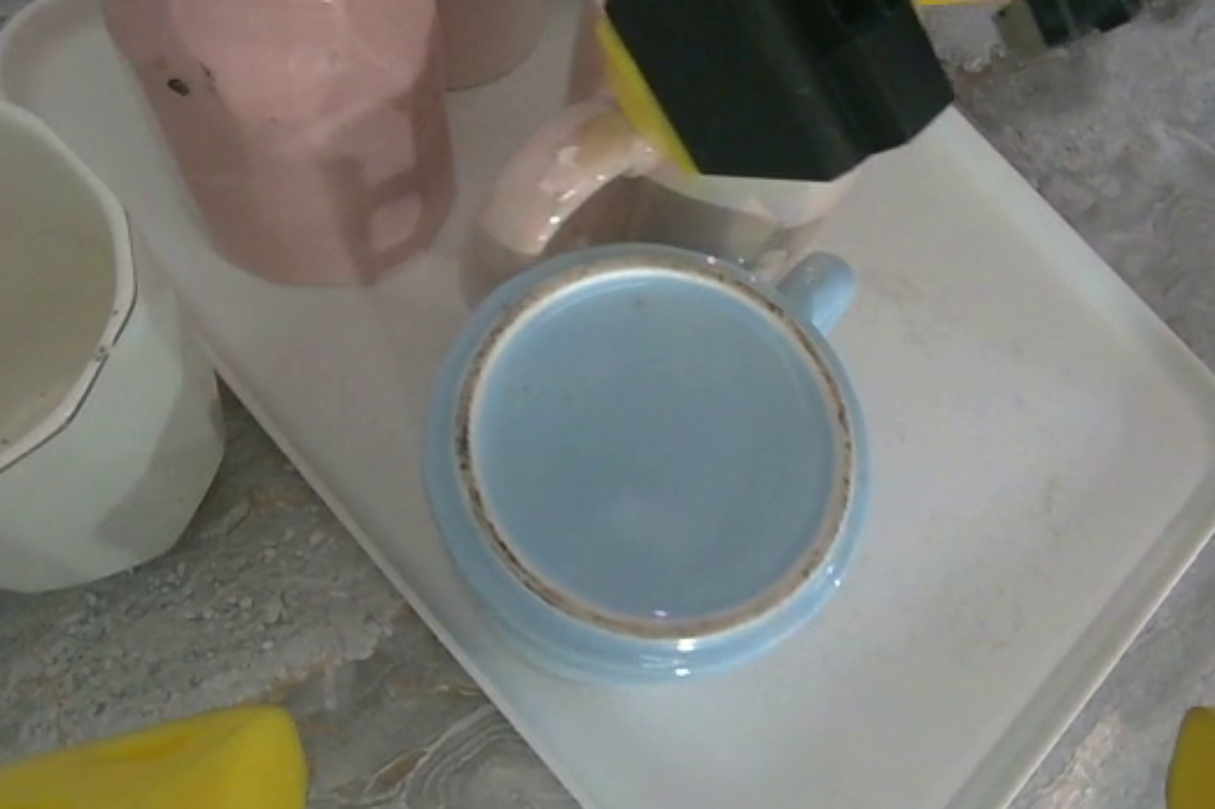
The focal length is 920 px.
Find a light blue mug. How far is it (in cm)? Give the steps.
Location: (647, 439)
Opposite edges: (425, 463), (868, 463)
Apparent span = 868 − 425 = 443 px
Physical span ≈ 9.9 cm
Distance = focal length × physical span / apparent span = 920 × 9.9 / 443 = 20.6 cm
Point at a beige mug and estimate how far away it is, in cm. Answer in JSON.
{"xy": [588, 183], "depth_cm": 21.5}
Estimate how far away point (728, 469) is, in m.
0.206
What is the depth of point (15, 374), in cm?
24.2
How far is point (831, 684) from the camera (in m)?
0.281
